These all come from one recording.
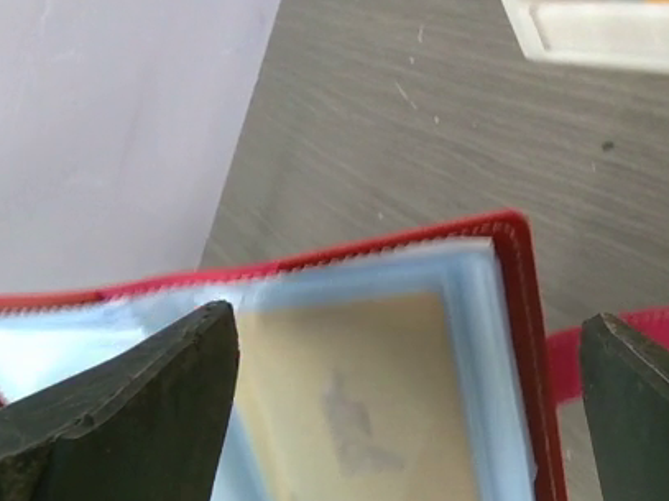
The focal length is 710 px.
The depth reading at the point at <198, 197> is 77.1 centimetres.
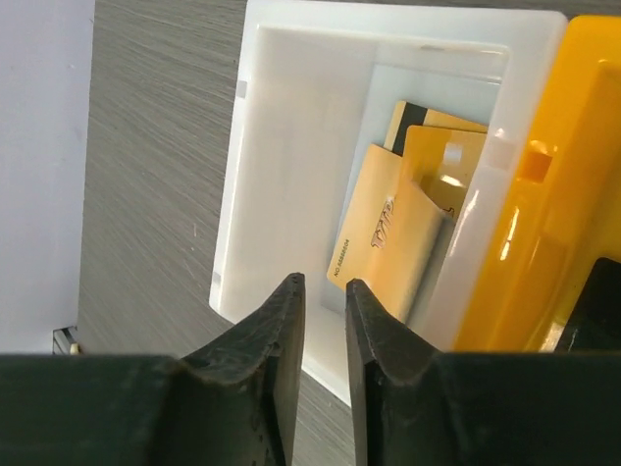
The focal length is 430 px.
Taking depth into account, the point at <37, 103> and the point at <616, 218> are 58.6 centimetres apart.
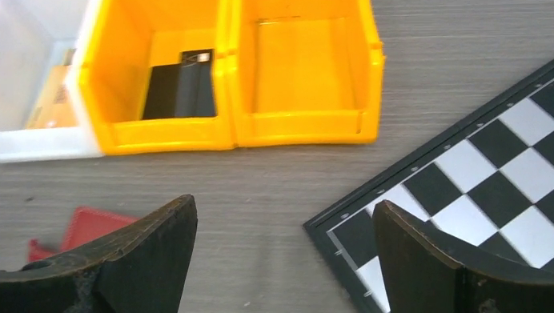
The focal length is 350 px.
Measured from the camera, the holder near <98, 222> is 28.4 centimetres away.
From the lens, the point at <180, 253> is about 12.7 centimetres away.
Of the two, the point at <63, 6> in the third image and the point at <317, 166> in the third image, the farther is the point at <63, 6> in the third image.
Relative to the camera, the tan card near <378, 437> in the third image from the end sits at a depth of 17.5 centimetres.
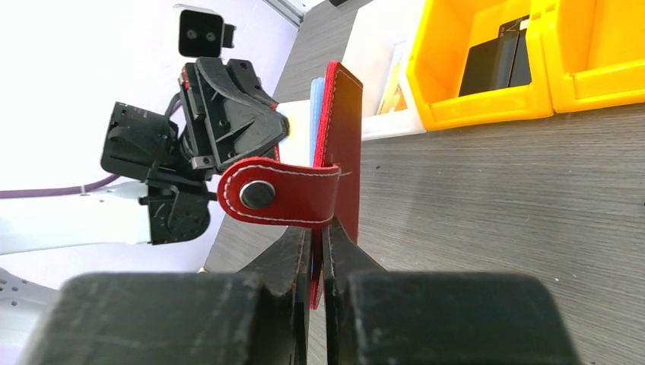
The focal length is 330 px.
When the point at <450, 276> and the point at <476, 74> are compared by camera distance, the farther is the point at <476, 74>.
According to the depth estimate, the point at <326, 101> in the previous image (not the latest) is 34.1 centimetres from the camera.
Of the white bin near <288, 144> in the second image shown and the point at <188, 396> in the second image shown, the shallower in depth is the point at <188, 396> in the second image shown.
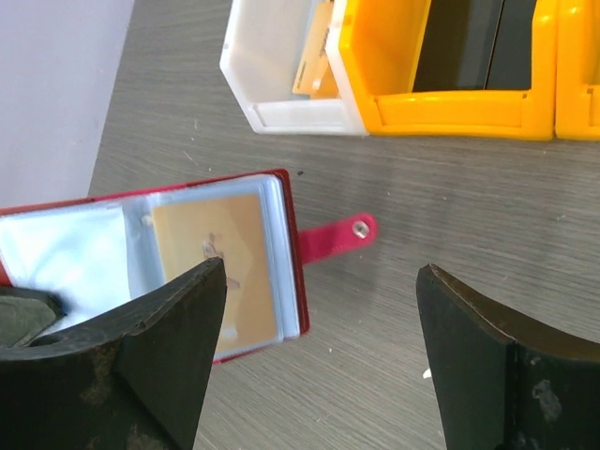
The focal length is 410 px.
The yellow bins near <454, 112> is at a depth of 23.6 centimetres.
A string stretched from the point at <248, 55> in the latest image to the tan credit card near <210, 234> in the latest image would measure 19.2 centimetres.
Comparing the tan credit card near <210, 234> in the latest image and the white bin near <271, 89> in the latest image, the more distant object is the white bin.
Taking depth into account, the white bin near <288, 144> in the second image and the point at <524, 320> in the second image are 12.3 centimetres apart.
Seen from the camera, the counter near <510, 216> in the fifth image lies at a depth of 24.4 centimetres.
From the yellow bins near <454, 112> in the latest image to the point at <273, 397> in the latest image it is 27.0 centimetres.
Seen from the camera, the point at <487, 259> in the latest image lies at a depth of 25.0 centimetres.
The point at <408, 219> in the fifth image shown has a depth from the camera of 29.0 centimetres.
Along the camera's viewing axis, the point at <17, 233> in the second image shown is 56.9 centimetres out.
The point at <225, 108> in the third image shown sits 28.4 centimetres from the camera.
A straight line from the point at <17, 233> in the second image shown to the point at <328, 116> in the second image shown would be 53.5 centimetres long.
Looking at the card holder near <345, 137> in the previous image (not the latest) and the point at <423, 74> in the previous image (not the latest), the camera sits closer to the card holder near <345, 137> in the previous image (not the latest).
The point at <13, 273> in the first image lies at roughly 72.4 centimetres from the camera.
